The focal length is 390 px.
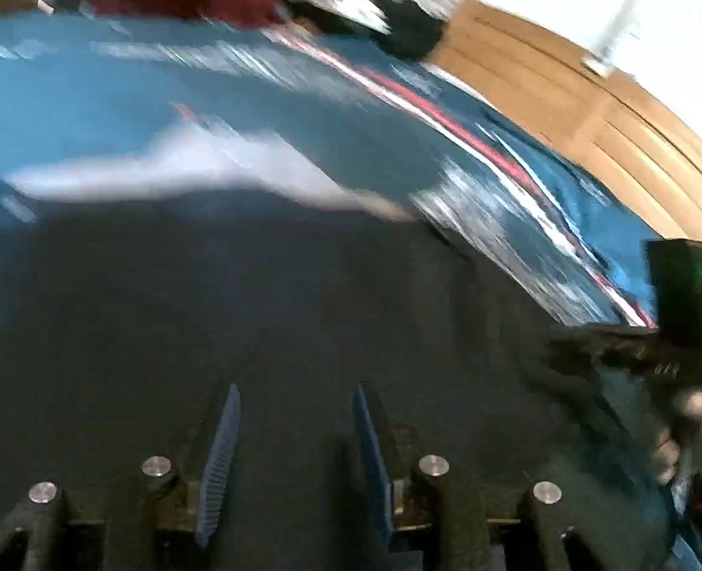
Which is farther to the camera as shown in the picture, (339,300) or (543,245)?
(543,245)

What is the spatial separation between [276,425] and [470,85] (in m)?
1.401

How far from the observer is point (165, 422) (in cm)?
13.8

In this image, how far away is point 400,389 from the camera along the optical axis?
0.680 feet

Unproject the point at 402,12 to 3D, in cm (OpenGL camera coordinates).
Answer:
(22.2, 99.3, -116.3)

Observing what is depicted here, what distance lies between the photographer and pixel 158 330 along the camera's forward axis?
16.8 cm

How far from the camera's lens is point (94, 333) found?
149mm

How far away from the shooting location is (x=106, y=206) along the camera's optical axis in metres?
0.212

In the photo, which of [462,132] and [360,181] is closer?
[360,181]

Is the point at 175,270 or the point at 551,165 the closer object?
the point at 175,270

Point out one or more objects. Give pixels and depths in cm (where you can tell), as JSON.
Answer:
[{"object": "wooden headboard", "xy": [612, 108]}, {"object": "dark navy fabric garment", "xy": [237, 303], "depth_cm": 20.3}]

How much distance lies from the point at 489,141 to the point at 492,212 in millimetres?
320

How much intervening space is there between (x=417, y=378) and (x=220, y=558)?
14.4 centimetres

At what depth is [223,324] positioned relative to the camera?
0.189 meters

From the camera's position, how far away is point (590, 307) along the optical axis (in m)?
0.456

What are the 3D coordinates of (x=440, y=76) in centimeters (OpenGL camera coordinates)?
(32.3, 70.3, -116.3)

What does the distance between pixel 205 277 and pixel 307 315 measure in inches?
2.42

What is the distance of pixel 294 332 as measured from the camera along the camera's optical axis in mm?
206
